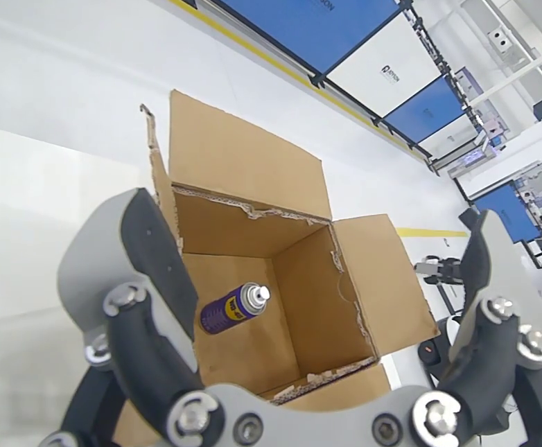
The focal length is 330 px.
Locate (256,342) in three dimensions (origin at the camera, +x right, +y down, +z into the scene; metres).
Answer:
(-0.021, 0.189, 0.549)

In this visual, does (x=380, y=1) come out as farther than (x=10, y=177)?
Yes

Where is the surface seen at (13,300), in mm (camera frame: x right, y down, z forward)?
(-260, 78, 366)

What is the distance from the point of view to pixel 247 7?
7.696ft

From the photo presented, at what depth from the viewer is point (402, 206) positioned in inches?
134.49

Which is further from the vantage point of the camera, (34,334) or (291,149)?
(291,149)

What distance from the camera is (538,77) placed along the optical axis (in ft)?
15.946

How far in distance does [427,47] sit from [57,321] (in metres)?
3.677

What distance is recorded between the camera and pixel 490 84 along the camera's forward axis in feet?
16.535

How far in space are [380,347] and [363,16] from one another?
2.925 meters

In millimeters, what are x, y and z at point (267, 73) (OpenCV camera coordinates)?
(-30, -1192, 2573)

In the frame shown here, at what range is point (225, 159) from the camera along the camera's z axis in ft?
1.414

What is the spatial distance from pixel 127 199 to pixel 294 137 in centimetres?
241.8

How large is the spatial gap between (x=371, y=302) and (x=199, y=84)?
5.687ft

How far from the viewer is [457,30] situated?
5.044 meters

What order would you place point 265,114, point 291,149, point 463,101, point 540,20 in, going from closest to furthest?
point 291,149
point 265,114
point 463,101
point 540,20

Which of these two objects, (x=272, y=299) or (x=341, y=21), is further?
(x=341, y=21)

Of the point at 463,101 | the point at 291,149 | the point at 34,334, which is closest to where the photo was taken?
the point at 34,334

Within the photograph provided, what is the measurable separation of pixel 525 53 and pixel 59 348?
6.968m

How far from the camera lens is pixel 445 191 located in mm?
5074

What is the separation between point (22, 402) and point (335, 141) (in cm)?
286.5

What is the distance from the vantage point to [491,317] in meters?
0.075

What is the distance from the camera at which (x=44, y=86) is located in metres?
1.215
